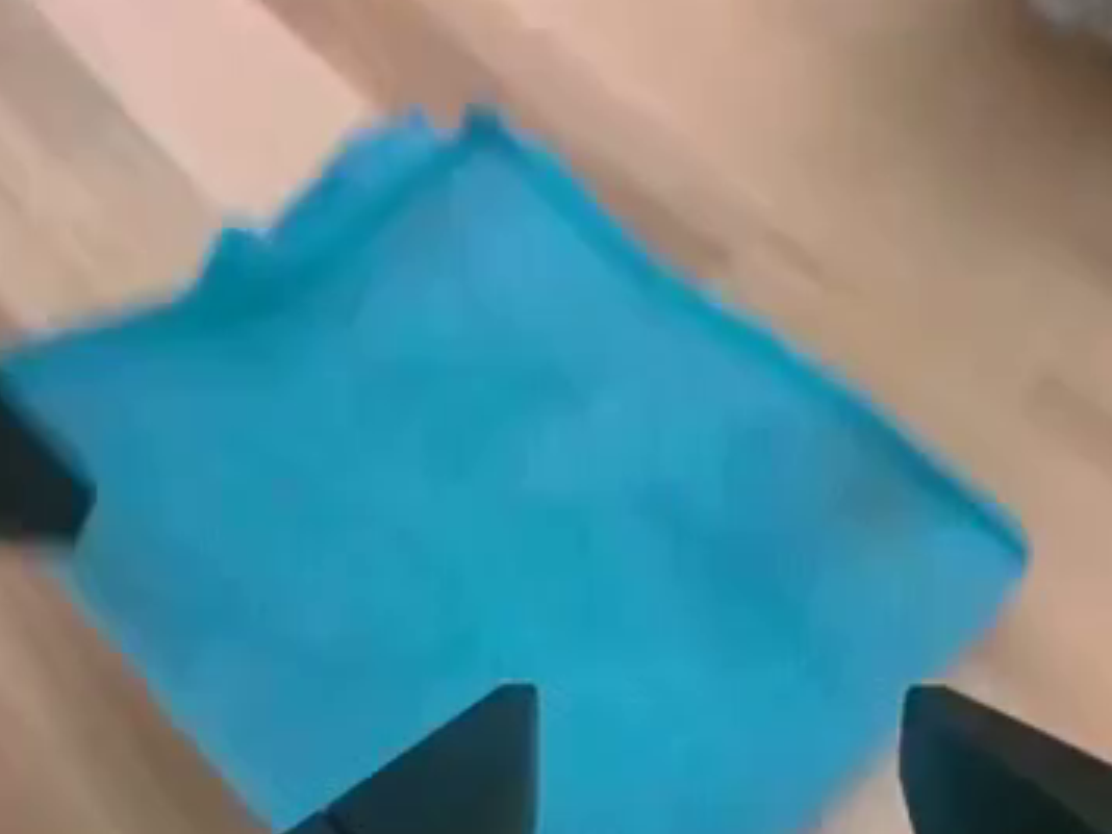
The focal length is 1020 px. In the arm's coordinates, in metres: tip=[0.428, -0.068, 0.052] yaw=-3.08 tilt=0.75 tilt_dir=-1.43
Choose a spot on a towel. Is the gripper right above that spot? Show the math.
Towel: at (473, 466)
Going straight down, the gripper lands at: (719, 807)
Offset right in the image ≈ -0.045 m
Offset up in the image ≈ 0.064 m
Image right, in the arm's axes = (cos(yaw), sin(yaw)) = (cos(-3.08), sin(-3.08)) = (-0.998, -0.062)
Image up, in the arm's axes = (-sin(yaw), cos(yaw)) = (0.062, -0.998)
Move = offset right × image right + offset up × image up = -0.045 × (-0.998, -0.062) + 0.064 × (0.062, -0.998) = (0.049, -0.061) m
Target = tip + move = (0.428, -0.068) + (0.049, -0.061) = (0.477, -0.129) m
Length of the move = √(0.049² + (-0.061)²) = 0.078 m
Lined up (within 0.02 m)? 0.078 ≥ 0.02, so no
